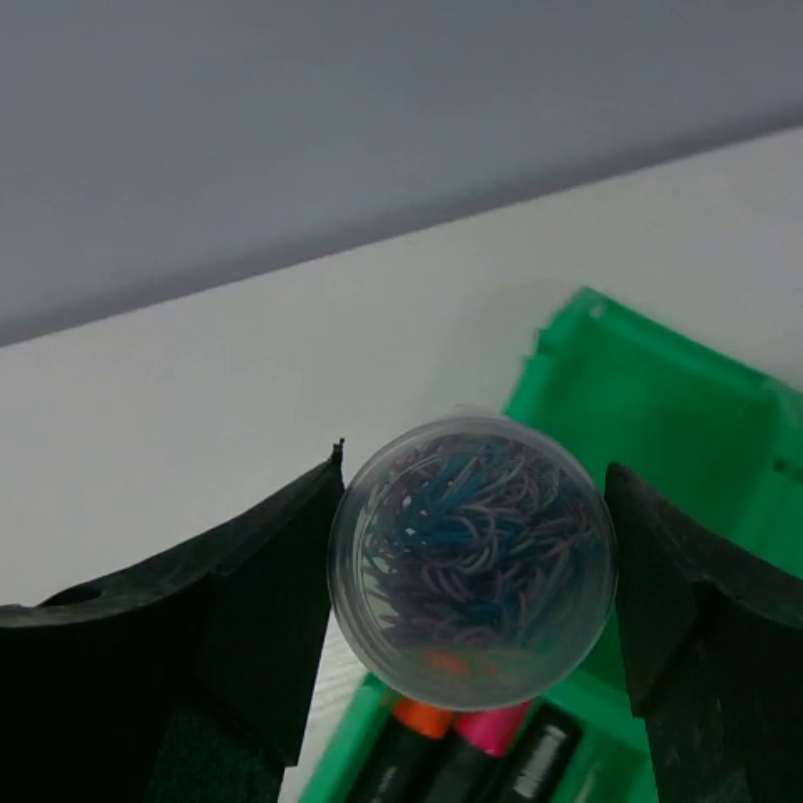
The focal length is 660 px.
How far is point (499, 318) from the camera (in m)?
0.380
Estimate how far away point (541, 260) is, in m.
0.390
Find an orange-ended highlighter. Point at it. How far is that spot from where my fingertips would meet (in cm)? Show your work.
Where the fingertips would meet: at (474, 481), depth ≈ 14.9 cm
Orange-ended highlighter: at (393, 773), depth ≈ 30.1 cm
Ahead = object depth − fingertip depth = 30.1 − 14.9 = 15.2 cm
Right of the fingertips ≈ -4.3 cm
Down from the fingertips ≈ 15.5 cm
Distance = √(ahead² + right² + down²) = √(15.2² + (-4.3)² + 15.5²) = 22.1 cm
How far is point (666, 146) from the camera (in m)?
0.400
